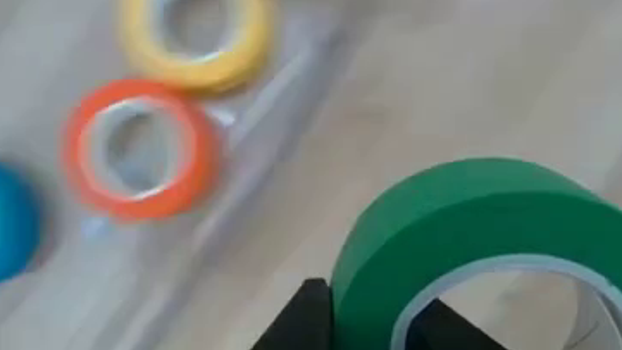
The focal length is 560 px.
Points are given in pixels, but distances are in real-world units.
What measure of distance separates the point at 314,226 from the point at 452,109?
8.4 cm

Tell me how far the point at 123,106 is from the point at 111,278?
0.09m

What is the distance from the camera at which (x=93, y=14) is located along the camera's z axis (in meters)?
0.27

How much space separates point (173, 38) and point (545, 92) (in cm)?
17.0

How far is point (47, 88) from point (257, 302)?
0.14 meters

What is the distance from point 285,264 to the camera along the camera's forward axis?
262 millimetres

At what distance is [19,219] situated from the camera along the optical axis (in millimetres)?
247

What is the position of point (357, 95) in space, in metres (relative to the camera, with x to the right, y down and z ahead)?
(0.022, -0.037, 0.264)

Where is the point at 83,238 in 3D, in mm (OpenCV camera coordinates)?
(-109, 31, 265)

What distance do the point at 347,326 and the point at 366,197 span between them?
0.18 m

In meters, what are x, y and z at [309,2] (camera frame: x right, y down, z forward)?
(-0.001, -0.081, 0.266)

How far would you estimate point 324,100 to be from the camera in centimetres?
26.4

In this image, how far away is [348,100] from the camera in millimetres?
264

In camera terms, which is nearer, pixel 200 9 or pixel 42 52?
pixel 200 9

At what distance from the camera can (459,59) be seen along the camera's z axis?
263mm

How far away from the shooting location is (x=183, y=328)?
0.26 meters

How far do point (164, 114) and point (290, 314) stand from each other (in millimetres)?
167

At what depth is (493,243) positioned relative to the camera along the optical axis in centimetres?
8.7

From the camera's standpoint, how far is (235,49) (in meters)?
0.24
